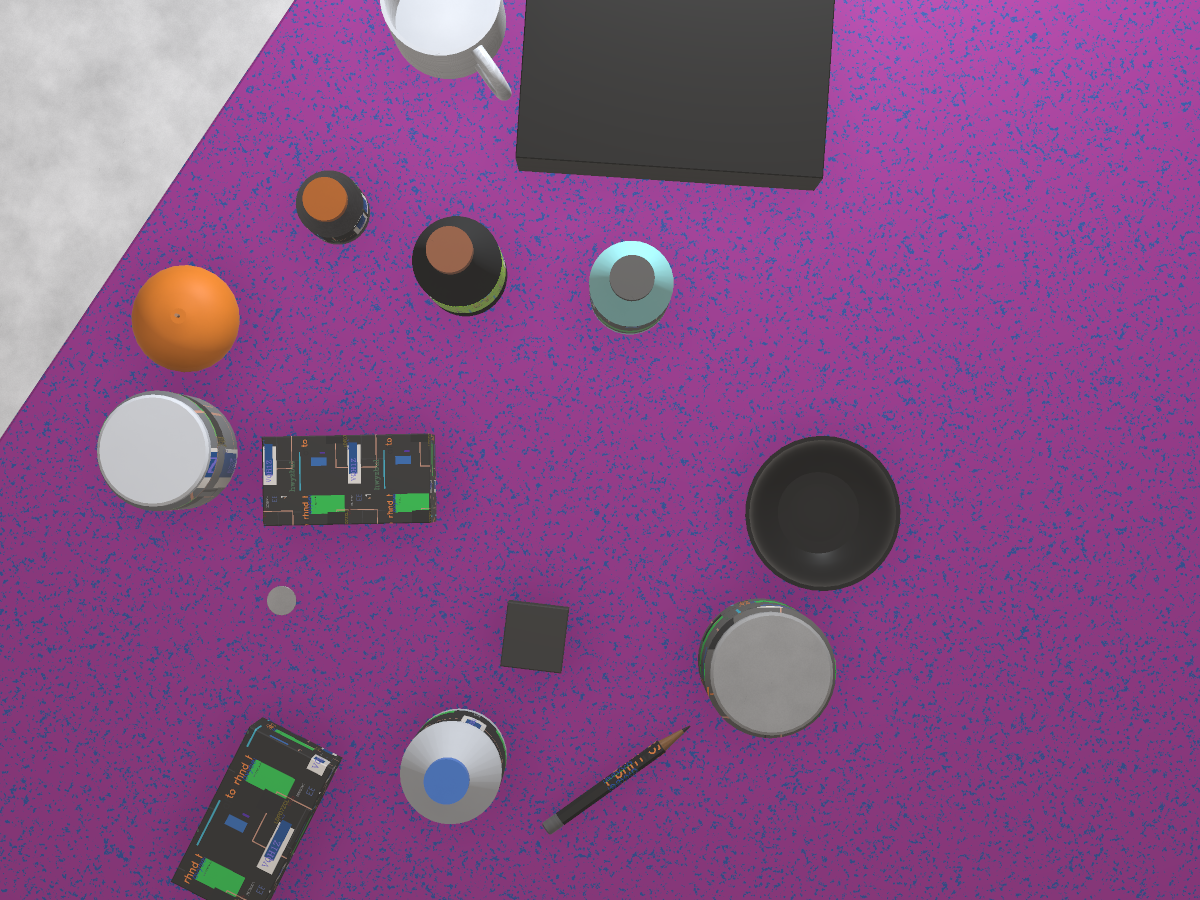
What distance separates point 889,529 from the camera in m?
2.045

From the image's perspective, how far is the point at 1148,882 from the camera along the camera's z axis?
2.076 meters

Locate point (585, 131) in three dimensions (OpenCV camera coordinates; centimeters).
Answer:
(-1.0, -22.1, 199.6)

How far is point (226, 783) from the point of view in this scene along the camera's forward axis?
1.998 m

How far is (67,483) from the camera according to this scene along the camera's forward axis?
6.824ft

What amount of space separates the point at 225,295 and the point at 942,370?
517mm

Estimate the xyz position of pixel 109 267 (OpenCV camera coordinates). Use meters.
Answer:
(-0.474, -0.176, 2.782)

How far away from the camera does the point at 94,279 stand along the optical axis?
9.127 ft

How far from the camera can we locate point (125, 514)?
2080mm

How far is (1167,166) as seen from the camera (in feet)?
6.831

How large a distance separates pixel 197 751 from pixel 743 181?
1.863 feet

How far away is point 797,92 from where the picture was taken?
1997mm

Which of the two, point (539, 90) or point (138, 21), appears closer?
point (539, 90)

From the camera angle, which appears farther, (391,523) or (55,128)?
(55,128)

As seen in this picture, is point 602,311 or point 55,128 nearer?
point 602,311

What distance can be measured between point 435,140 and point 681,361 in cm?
23.9

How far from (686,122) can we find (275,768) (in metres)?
0.532
